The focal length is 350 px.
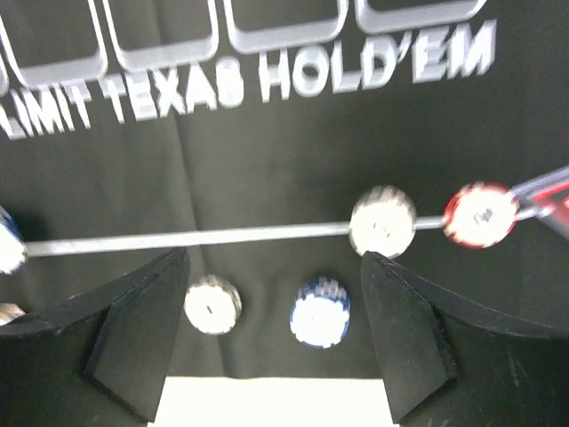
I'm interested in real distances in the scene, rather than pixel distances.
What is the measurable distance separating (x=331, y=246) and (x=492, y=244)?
0.11 meters

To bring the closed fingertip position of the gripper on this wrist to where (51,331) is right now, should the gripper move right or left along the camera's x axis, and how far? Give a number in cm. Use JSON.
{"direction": "left", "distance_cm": 3.8}

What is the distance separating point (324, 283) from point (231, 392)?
138mm

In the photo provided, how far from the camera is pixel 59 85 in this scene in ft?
0.80

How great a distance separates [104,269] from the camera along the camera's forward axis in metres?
0.28

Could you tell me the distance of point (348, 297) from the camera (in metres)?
0.26

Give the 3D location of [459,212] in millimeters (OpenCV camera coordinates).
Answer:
(114, 0, 224)

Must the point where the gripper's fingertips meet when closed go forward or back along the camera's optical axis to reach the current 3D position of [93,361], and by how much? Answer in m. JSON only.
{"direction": "back", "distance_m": 0.077}

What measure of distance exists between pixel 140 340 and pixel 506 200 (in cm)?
22.1

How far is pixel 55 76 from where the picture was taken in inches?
9.50

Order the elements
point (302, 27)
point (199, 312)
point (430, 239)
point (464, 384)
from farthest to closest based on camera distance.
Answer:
1. point (199, 312)
2. point (430, 239)
3. point (302, 27)
4. point (464, 384)

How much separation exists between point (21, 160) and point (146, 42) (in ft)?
0.45

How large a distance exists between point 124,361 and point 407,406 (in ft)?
0.25

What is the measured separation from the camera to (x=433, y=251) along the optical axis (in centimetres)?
24.1

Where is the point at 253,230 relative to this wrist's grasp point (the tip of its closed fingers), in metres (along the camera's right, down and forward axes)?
(-0.018, -0.005, 0.106)

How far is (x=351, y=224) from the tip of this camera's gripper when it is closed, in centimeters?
8.8

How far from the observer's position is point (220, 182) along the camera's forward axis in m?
0.25

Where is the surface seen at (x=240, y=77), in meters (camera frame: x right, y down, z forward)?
(-0.027, -0.086, 0.225)

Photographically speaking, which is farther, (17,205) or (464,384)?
(17,205)

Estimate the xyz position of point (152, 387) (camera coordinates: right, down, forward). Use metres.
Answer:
(-0.040, 0.053, 0.106)

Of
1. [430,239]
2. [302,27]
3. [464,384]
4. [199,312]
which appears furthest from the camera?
[199,312]

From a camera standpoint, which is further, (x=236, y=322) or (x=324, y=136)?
(x=236, y=322)

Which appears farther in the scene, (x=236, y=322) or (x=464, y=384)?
(x=236, y=322)

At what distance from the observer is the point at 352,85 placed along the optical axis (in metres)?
0.22

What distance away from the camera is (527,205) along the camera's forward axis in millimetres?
219

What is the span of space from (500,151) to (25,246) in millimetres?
363

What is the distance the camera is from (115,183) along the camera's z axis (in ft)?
0.85
